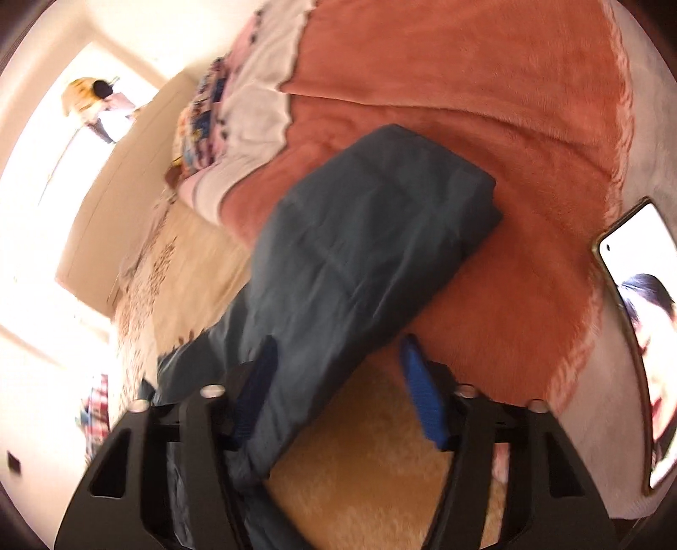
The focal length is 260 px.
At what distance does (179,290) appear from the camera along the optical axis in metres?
0.478

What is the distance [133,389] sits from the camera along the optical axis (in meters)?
0.466

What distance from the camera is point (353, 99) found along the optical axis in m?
0.212

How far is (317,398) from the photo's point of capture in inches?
4.40

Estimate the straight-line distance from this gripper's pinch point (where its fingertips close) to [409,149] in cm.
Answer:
12.0

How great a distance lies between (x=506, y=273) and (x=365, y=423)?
0.437 feet

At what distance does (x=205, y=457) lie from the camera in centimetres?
4.5

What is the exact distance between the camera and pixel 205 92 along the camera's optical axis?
1.876 ft

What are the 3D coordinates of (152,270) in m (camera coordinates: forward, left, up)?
(0.747, 0.641, 0.025)

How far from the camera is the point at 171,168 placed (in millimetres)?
1189

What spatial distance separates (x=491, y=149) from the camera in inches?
4.81

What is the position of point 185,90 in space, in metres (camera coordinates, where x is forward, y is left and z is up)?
(1.211, 1.033, 1.281)

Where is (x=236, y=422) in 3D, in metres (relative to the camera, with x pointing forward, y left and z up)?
(0.064, 0.029, -0.042)

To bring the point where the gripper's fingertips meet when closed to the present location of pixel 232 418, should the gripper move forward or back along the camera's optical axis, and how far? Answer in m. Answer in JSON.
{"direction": "back", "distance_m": 0.064}

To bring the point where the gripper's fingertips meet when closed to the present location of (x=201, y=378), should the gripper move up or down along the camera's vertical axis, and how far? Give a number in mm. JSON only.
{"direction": "down", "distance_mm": 33}

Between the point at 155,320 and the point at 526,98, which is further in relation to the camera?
the point at 155,320

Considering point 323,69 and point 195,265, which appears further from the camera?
point 195,265

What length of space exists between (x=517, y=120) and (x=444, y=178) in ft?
0.225

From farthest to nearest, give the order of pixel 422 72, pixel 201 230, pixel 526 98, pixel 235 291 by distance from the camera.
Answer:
pixel 201 230
pixel 235 291
pixel 422 72
pixel 526 98

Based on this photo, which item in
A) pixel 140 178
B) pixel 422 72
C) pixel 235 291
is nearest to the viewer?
pixel 422 72

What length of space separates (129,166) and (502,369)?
1.912 metres

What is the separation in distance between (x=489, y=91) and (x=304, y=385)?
20.7 cm

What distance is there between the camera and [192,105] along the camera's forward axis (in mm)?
589

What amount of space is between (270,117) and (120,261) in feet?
5.184

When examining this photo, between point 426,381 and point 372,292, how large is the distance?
0.144 ft

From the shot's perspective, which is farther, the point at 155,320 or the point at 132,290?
the point at 132,290

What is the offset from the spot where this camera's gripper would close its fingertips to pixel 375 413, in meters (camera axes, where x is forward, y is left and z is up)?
(0.033, -0.026, -0.058)
